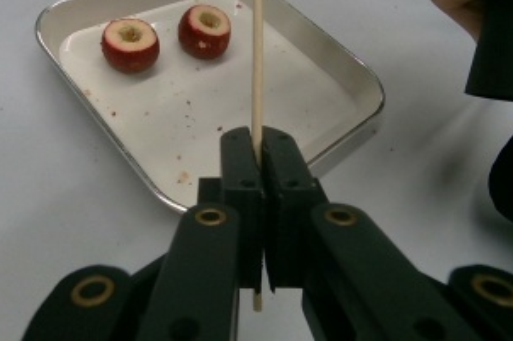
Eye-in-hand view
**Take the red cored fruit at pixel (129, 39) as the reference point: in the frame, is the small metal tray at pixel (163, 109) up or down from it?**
down

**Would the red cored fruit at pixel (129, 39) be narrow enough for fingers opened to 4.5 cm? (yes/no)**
yes

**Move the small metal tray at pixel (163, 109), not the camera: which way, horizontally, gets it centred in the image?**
right

